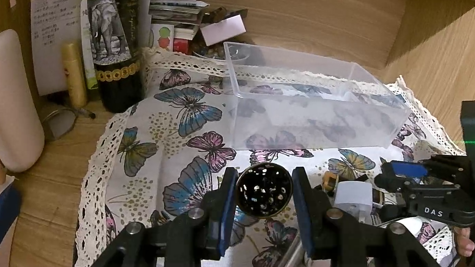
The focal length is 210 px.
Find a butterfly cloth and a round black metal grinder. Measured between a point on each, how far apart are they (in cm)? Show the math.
Butterfly cloth: pixel (170, 146), depth ≈ 21.1 cm
Round black metal grinder: pixel (264, 195), depth ≈ 10.8 cm
Offset across the image ≈ 10.3 cm
Depth offset = 21.1 - 10.8 = 10.3 cm
Straight-line distance = sqrt(offset across the image^2 + depth offset^2) = sqrt(10.3^2 + 10.3^2) = 14.6 cm
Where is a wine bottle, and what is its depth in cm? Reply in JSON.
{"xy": [115, 29], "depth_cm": 17.7}
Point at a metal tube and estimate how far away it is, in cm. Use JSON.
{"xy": [287, 259], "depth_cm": 14.1}
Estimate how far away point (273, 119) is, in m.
0.215
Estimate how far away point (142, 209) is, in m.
0.140
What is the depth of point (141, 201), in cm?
14.6
